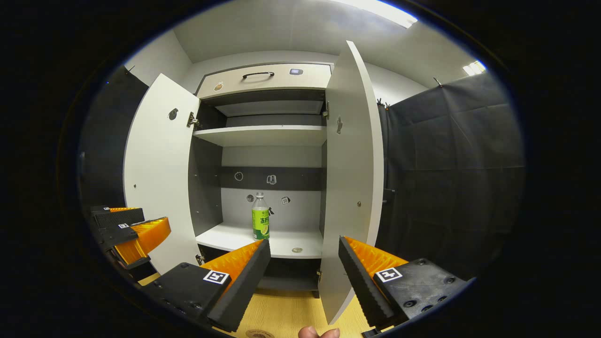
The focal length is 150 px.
How far away from the viewer does pixel (x=334, y=222) sit (inches)? Roughly is fine. Leave out the unit.
Answer:
13
how far away is pixel (x=224, y=116) from the camera in this shot
Give it in inches. Roughly is fine. Leave out the unit.
Answer:
26
Tell me if pixel (x=422, y=132) is beyond 50 inches from the camera. (yes/no)
Answer:
no
Let me know the depth of pixel (x=356, y=208). Give it in inches. Roughly is fine. Leave out the unit.
Answer:
8
Pixel (x=204, y=122) closer than 10 inches to the lens? (yes/no)
Answer:
no
What is the distance between the camera and pixel (x=341, y=221) (inches)? Roughly is fine. Leave out the unit.
Answer:
11
Estimate the camera's range to pixel (x=375, y=240). Give it in inches. Roughly is fine. Leave out the unit.
Answer:
6
